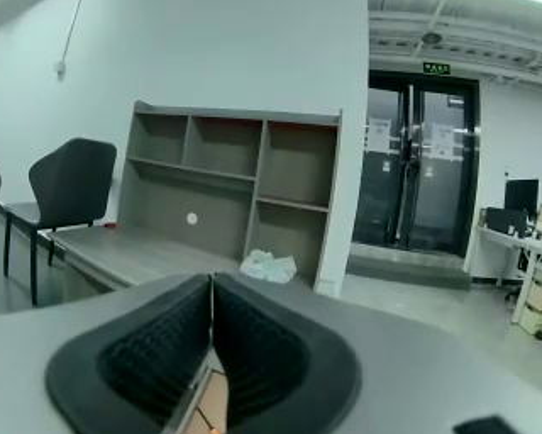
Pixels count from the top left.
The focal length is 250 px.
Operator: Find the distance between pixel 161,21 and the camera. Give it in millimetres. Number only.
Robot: 994
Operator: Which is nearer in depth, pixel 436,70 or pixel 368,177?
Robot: pixel 436,70
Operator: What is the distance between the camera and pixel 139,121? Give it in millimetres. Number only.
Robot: 992
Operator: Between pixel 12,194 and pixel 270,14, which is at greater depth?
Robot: pixel 12,194
